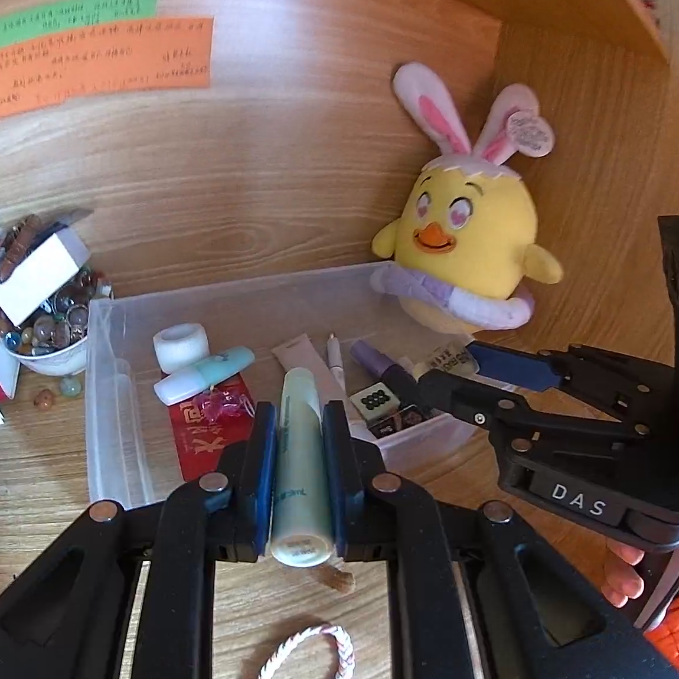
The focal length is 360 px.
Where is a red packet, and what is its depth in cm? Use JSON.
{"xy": [208, 442], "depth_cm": 18.5}
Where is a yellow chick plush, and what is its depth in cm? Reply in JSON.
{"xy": [467, 247], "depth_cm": 28.8}
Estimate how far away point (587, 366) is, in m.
0.143
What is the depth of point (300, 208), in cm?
35.4
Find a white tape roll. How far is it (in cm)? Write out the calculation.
Pixel: (181, 345)
Edge pixels: (156, 356), (207, 336)
Size in the image = √((207 - 156)² + (356 - 336)²) = 55 px
True size ≈ 3.8 cm
Depth = focal length × true size / size in the image = 360 × 3.8 / 55 = 24.9 cm
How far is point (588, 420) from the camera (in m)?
0.101
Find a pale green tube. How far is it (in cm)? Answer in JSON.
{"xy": [302, 472], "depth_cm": 9.4}
